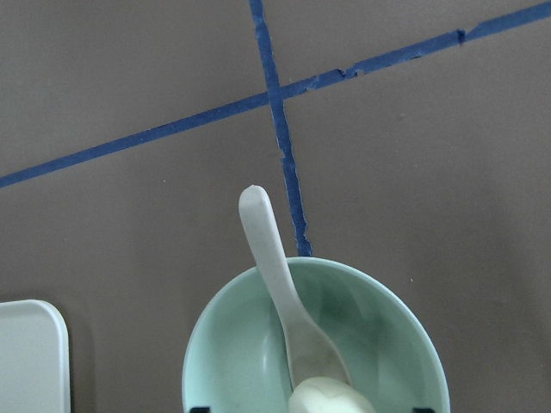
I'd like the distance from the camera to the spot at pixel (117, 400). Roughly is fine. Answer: 0.30 m
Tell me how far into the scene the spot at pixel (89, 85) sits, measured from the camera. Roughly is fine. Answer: 0.34 m
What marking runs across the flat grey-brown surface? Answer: Blue lines run across it and cross each other.
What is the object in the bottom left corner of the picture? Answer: It is a white, shallow tray-like object with a rounded corner, only partly in view.
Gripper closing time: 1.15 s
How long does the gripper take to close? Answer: 1.15 s
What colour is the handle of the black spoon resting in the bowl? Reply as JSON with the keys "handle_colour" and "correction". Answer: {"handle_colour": "white", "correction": "The spoon in the bowl is white, not black."}
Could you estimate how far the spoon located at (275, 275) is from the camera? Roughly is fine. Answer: 0.22 m
